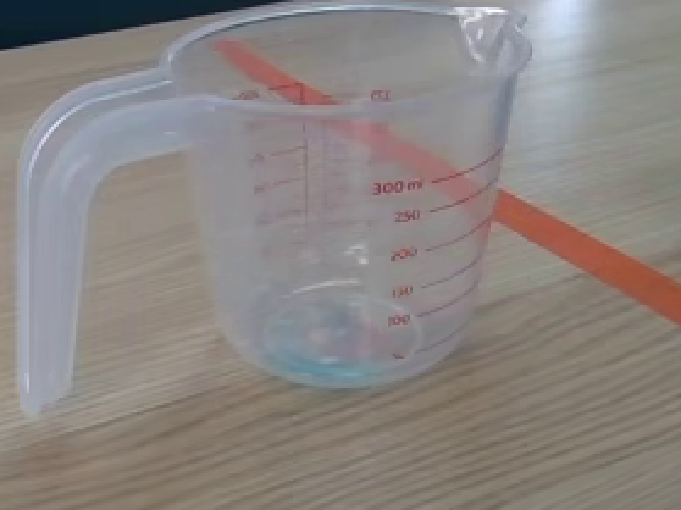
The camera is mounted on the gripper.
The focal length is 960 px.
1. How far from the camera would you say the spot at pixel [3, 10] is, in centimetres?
66.0
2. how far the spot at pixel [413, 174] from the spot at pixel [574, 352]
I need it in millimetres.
92
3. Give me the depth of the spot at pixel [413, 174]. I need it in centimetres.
23.0
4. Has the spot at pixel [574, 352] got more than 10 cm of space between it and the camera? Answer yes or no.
Yes.
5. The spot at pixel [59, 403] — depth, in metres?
0.263
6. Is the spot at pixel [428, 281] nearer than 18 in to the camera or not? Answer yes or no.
Yes.
